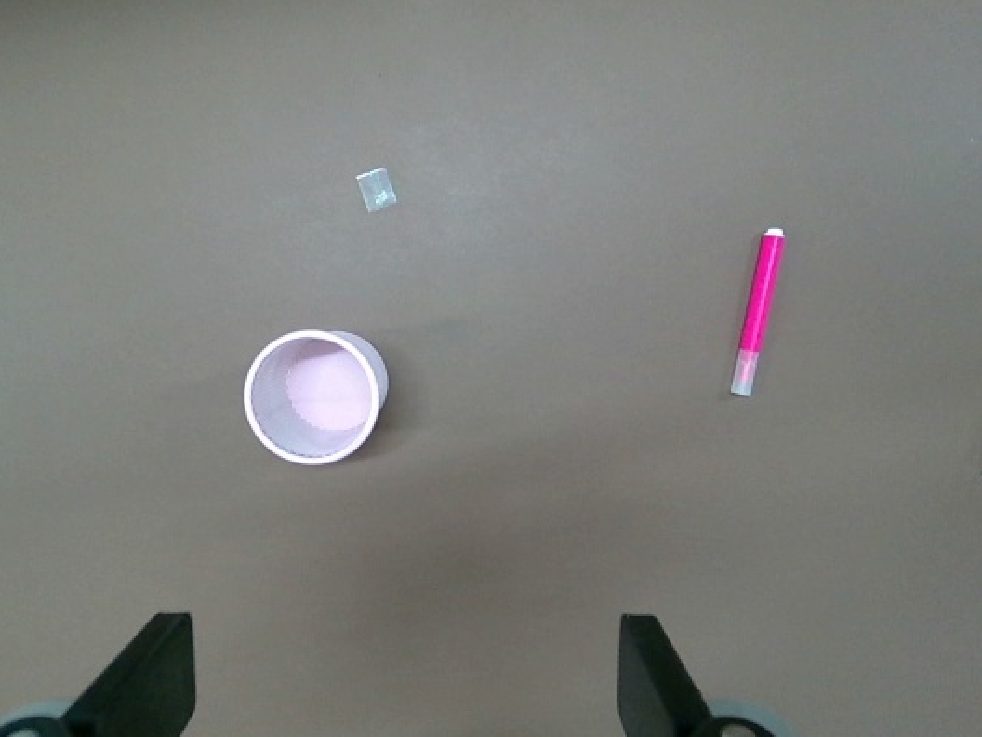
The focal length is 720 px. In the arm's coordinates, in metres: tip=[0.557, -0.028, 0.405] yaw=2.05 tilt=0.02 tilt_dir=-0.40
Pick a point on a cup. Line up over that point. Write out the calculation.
Cup: at (318, 386)
Spot straight below the gripper: (450, 384)
Offset right in the picture ~ -0.101 m
Offset up in the picture ~ 0.003 m
Picture right, in the arm's axes = (cos(yaw), sin(yaw)) = (cos(2.05), sin(2.05)) = (-0.461, 0.887)
Picture up, in the arm's axes = (-sin(yaw), cos(yaw)) = (-0.887, -0.461)
Move = offset right * picture right + offset up * picture up = -0.101 * (-0.461, 0.887) + 0.003 * (-0.887, -0.461) = (0.044, -0.091) m
Goal = tip + move = (0.557, -0.028) + (0.044, -0.091) = (0.601, -0.119) m
Length of the move = sqrt(0.044**2 + (-0.091)**2) = 0.101 m
Lined up before moving (within 0.02 m)? 0.101 >= 0.02, so no
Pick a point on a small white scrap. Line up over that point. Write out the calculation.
Small white scrap: at (376, 187)
Spot straight below the gripper: (450, 384)
Offset right in the picture ~ -0.053 m
Offset up in the picture ~ 0.155 m
Picture right, in the arm's axes = (cos(yaw), sin(yaw)) = (cos(2.05), sin(2.05)) = (-0.461, 0.887)
Picture up, in the arm's axes = (-sin(yaw), cos(yaw)) = (-0.887, -0.461)
Move = offset right * picture right + offset up * picture up = -0.053 * (-0.461, 0.887) + 0.155 * (-0.887, -0.461) = (-0.113, -0.118) m
Goal = tip + move = (0.557, -0.028) + (-0.113, -0.118) = (0.444, -0.146) m
Length of the move = sqrt((-0.113)**2 + (-0.118)**2) = 0.163 m
Lined up before moving (within 0.02 m)? 0.163 >= 0.02, so no
